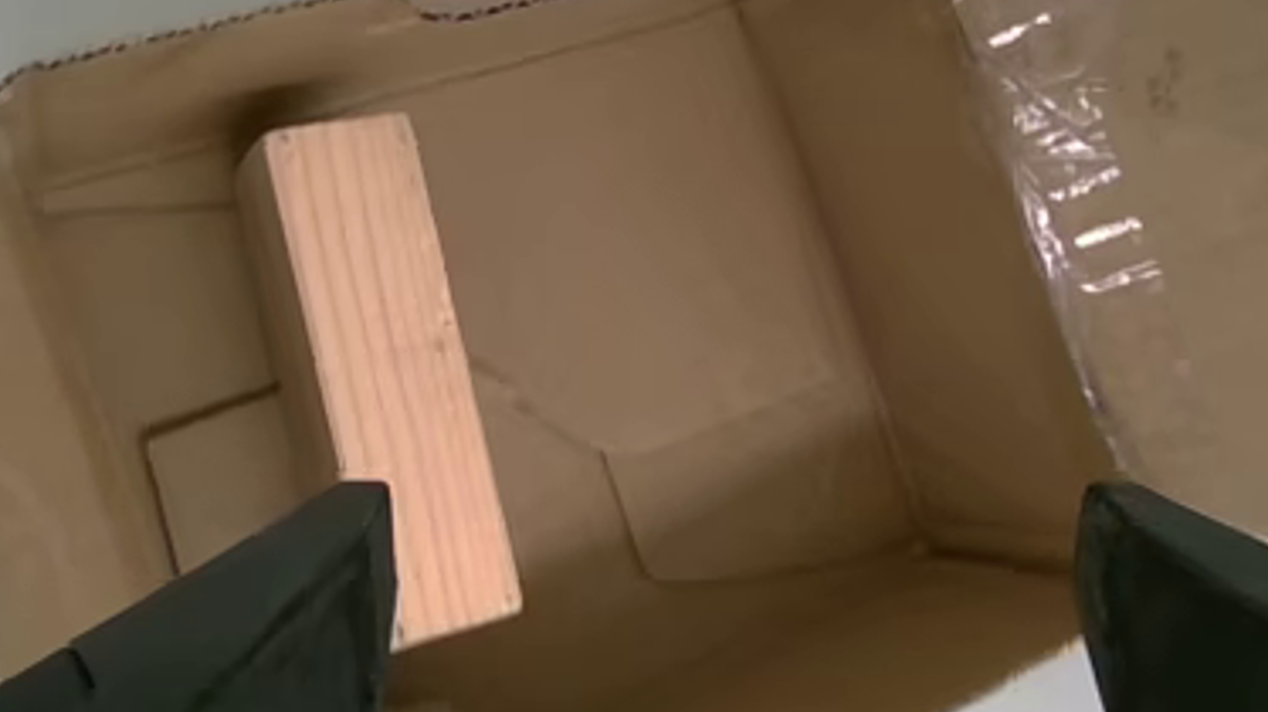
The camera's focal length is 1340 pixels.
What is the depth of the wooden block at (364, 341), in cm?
31.6
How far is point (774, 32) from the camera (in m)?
0.426
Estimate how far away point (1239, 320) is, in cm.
32.9
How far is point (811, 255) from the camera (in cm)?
43.7
